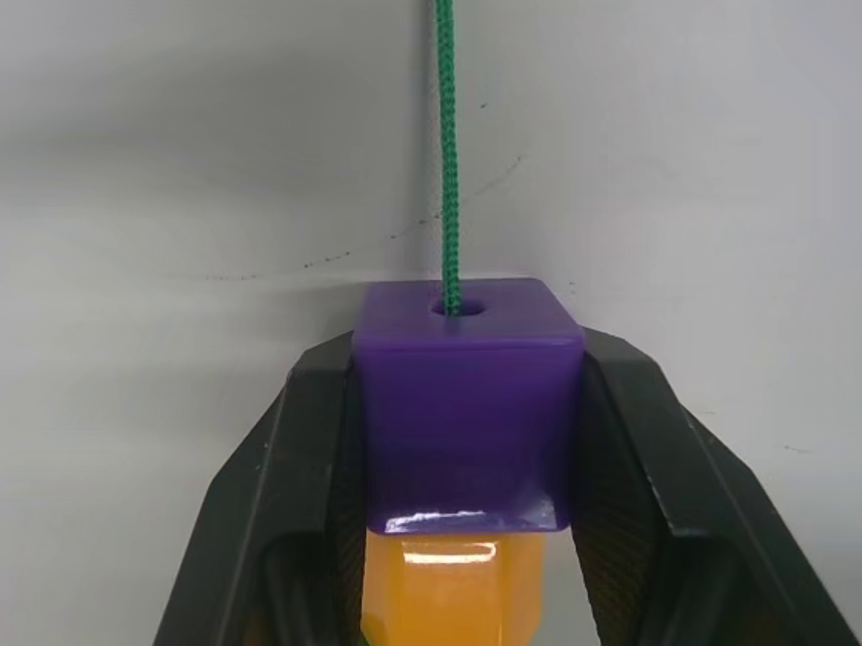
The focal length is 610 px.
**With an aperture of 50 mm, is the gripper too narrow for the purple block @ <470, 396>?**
nope

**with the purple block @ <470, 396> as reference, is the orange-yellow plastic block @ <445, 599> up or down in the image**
down

